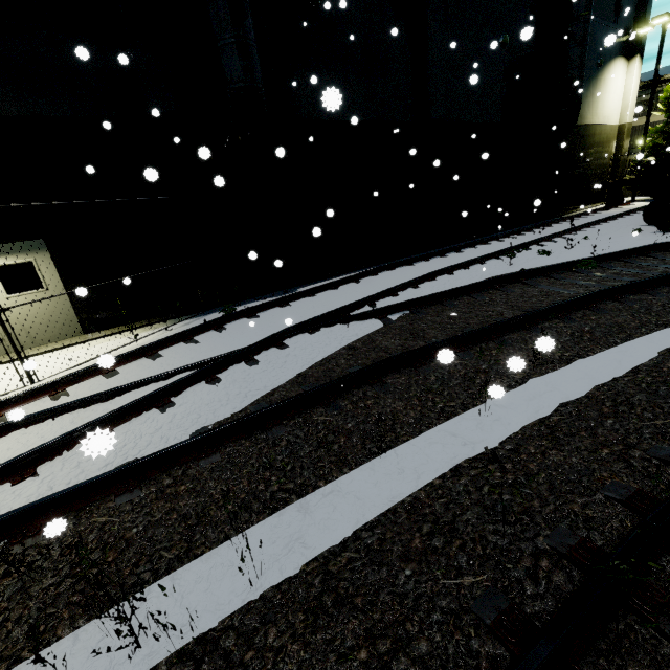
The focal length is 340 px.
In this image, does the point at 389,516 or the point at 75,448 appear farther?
the point at 75,448

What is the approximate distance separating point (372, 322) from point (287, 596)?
493 centimetres

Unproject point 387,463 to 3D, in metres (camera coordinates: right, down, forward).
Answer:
(0.52, 1.26, 3.29)

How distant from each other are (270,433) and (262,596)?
1.60 m

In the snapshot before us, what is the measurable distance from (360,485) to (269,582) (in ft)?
3.48

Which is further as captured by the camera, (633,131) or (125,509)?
(633,131)

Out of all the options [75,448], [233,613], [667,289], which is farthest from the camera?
[667,289]

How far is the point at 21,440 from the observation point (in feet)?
13.7

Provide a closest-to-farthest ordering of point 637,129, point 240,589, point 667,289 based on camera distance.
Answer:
1. point 240,589
2. point 667,289
3. point 637,129

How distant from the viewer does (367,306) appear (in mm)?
7363

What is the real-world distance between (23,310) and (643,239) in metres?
18.6

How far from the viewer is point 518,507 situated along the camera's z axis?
2562mm

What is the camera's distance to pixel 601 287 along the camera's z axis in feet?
23.0

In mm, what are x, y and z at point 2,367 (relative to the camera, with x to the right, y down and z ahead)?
(-7426, 737, 7484)

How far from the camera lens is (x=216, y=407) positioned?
4.33 m

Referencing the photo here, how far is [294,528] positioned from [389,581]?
0.89m

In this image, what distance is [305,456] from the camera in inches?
135

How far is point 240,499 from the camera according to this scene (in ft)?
9.94

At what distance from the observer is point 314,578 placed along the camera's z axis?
2336mm

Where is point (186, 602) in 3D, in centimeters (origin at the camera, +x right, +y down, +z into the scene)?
(-103, 186, 232)

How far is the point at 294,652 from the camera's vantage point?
1915 millimetres

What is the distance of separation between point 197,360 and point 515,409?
4808 millimetres

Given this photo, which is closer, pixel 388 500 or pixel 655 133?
pixel 388 500
